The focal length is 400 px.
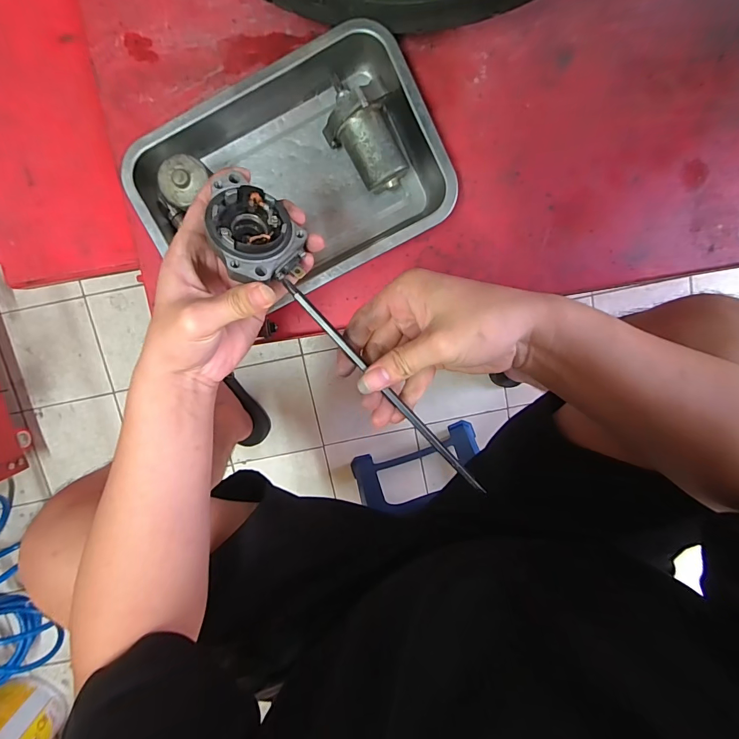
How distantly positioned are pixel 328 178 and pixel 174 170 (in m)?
0.158

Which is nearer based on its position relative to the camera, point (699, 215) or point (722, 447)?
point (722, 447)

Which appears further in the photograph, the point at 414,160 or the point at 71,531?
the point at 414,160

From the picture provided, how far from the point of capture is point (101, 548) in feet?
0.909

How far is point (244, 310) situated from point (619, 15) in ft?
1.682

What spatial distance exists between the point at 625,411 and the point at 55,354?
3.173 ft

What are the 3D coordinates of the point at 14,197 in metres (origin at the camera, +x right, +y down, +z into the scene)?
(-0.406, -0.197, 0.454)

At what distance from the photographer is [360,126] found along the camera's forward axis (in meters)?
0.391

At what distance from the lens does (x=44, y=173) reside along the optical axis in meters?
0.449

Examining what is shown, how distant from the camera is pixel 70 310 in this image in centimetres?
78.0

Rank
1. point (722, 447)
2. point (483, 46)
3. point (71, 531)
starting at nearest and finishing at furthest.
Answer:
point (722, 447), point (71, 531), point (483, 46)

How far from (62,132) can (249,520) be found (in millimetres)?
466

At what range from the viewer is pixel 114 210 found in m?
0.454

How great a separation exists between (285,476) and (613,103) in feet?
2.631

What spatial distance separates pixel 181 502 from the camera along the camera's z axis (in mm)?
295

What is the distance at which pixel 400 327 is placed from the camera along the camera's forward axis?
29.7 cm

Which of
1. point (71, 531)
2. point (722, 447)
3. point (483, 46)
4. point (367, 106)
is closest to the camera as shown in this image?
point (722, 447)

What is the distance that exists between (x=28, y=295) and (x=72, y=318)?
10.6cm

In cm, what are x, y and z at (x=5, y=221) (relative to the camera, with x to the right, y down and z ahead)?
(-42.4, -17.3, 46.2)

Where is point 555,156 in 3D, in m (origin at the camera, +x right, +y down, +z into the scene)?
(0.211, -0.242, 0.450)

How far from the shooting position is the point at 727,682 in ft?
0.699

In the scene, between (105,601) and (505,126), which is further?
(505,126)

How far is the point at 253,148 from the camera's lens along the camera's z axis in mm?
441
